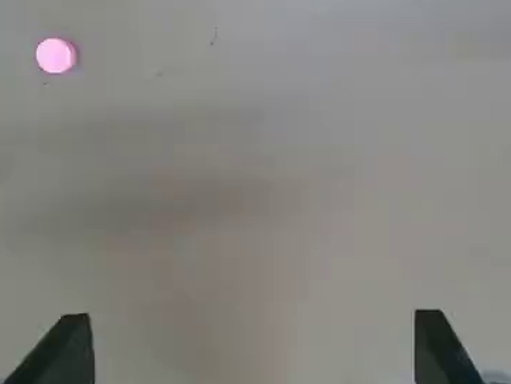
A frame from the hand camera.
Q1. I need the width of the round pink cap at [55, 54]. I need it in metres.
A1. roughly 0.045 metres

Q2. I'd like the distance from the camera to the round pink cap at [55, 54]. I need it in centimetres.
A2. It's roughly 60.1 centimetres from the lens.

